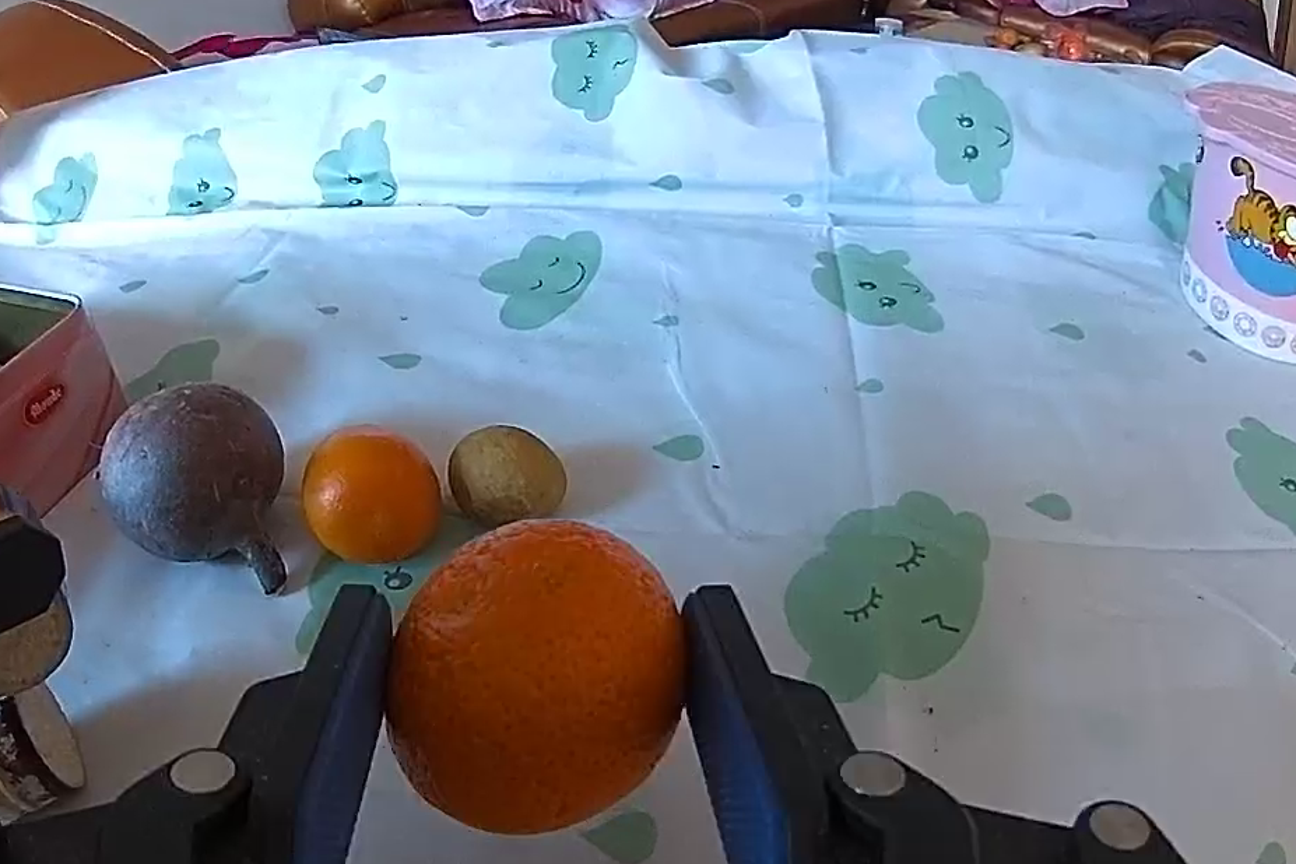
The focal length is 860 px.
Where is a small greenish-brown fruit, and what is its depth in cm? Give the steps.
Position in the image: (506, 480)
Edge pixels: (450, 485), (561, 462)
Span in pixels = √((561 − 450)² + (485 − 462)²) = 113 px
True span ≈ 2.8 cm
Distance = focal length × true span ÷ span in pixels = 860 × 2.8 ÷ 113 = 21.3 cm
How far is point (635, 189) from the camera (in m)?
0.368
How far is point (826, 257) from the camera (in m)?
0.317
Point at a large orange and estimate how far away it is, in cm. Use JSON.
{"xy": [537, 656], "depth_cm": 10.2}
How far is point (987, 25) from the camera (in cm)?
243.9
